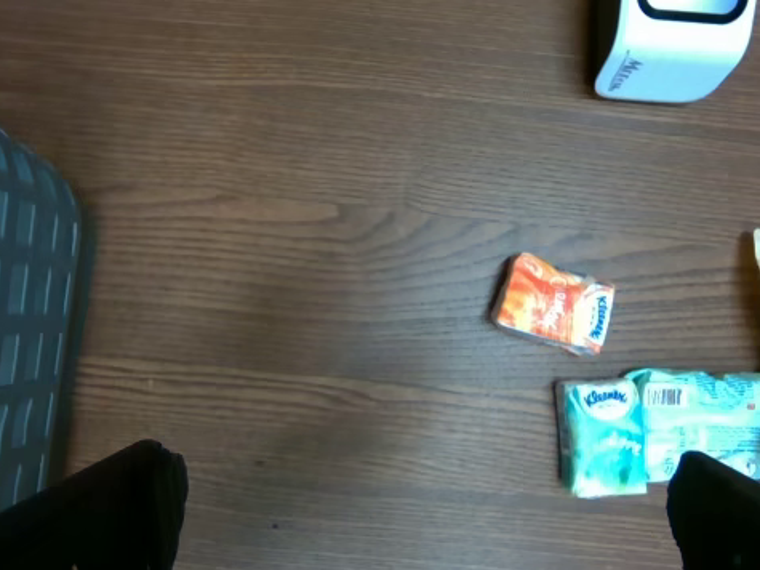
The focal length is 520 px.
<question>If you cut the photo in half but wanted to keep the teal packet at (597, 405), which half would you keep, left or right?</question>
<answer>right</answer>
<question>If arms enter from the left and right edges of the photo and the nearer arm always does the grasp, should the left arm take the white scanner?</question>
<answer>no</answer>
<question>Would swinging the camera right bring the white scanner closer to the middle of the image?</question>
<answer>yes</answer>
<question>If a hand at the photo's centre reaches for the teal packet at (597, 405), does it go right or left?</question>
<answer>right</answer>
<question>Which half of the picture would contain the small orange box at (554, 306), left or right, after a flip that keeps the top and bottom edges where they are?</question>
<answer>left</answer>
